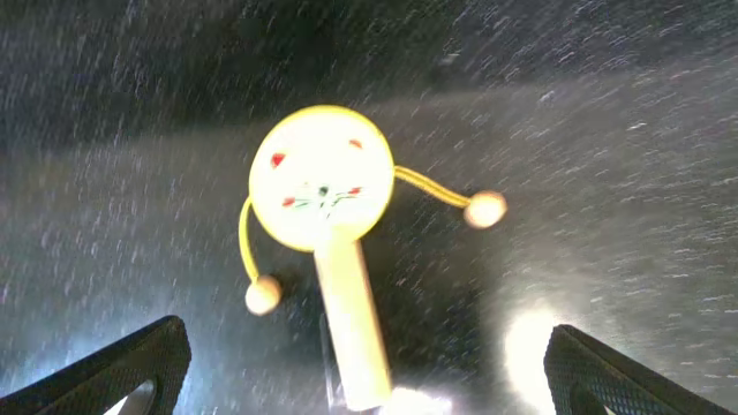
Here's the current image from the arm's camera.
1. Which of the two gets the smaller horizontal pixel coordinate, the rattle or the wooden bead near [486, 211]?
The rattle
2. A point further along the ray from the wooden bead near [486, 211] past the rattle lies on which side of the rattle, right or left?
Left
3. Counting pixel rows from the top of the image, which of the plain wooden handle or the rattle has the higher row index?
The plain wooden handle
